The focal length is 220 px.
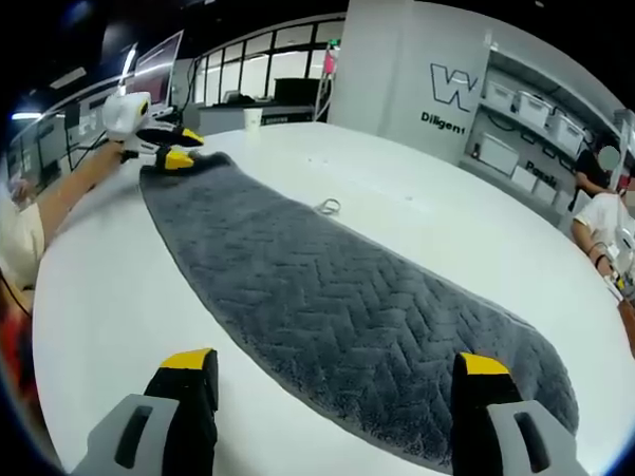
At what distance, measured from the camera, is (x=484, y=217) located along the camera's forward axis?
1.227ft

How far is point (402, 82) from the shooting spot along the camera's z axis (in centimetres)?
198.6

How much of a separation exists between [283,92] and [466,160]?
2951mm

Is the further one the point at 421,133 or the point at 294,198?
the point at 421,133

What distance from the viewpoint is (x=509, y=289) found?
206 millimetres

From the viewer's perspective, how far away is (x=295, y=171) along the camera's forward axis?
0.409m

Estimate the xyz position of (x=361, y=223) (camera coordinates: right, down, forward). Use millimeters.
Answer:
(57, -19, 282)

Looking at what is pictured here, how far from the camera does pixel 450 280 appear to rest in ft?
0.691

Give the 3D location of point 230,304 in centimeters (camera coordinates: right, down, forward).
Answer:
(-6.8, 5.1, 15.9)

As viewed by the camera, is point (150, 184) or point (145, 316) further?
point (150, 184)

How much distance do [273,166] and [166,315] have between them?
0.349 meters

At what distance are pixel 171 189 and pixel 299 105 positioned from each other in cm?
267.0

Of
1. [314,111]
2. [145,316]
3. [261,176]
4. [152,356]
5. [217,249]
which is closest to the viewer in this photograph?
[152,356]

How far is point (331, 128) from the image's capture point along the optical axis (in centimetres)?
94.3

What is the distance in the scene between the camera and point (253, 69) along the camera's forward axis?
3.578 meters

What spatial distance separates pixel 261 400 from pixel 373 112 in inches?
110.94

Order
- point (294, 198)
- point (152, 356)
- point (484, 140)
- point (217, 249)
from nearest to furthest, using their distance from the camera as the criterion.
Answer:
point (152, 356) → point (217, 249) → point (294, 198) → point (484, 140)

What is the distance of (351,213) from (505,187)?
2126 mm

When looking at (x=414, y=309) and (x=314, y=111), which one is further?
(x=314, y=111)

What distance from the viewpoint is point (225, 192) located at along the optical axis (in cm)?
30.8

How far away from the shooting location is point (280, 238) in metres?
0.232

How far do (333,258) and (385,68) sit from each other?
109.83 inches

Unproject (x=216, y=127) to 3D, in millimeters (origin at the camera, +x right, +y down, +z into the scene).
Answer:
(-1172, -1291, 2160)
